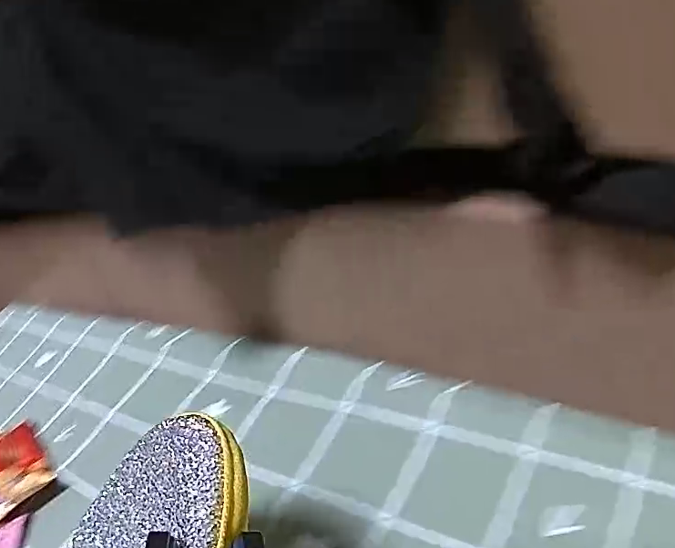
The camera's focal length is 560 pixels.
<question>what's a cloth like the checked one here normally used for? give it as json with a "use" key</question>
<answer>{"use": "covering and protecting a table"}</answer>
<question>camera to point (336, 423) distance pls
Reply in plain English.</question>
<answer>I'd estimate 0.268 m.</answer>
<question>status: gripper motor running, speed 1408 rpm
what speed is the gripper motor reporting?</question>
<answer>1408 rpm</answer>
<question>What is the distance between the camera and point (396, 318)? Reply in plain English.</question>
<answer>Approximately 0.275 m.</answer>
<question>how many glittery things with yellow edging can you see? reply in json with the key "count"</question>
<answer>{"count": 1}</answer>
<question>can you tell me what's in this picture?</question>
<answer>a glittery silver item with yellow edging sits on a pale green surface with white grid lines, with a bit of something red at the left and blurry black fabric behind.</answer>
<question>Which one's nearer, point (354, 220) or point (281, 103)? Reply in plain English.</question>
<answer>That would be point (281, 103).</answer>
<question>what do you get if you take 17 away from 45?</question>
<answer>45 minus 17 is 28.</answer>
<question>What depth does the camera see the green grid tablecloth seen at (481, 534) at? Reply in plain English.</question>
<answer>Roughly 0.201 m.</answer>
